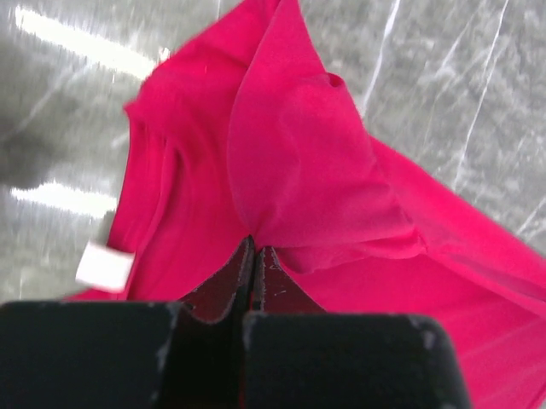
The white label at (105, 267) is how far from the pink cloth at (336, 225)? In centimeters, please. 15.3 cm.
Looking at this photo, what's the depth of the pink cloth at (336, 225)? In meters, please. 0.235 m.
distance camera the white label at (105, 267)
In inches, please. 8.0 in.
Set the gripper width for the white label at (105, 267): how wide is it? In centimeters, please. 3.0 cm.
